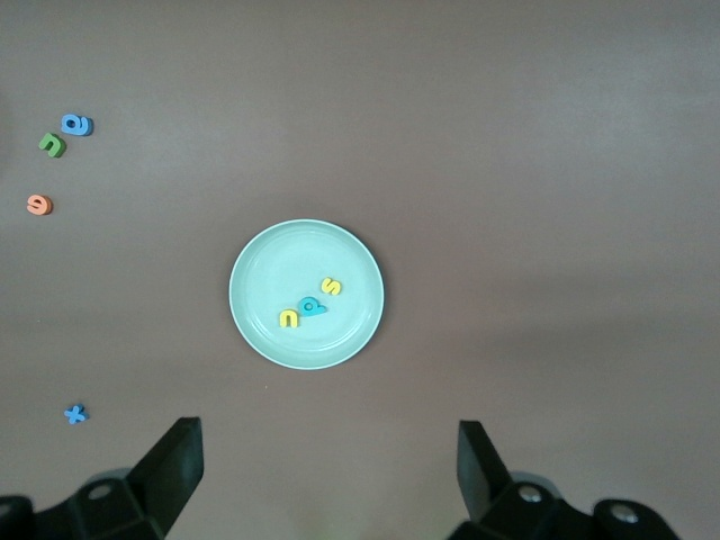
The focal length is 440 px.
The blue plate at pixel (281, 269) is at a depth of 57.5 cm.
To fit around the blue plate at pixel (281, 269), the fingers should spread 19.9 cm.
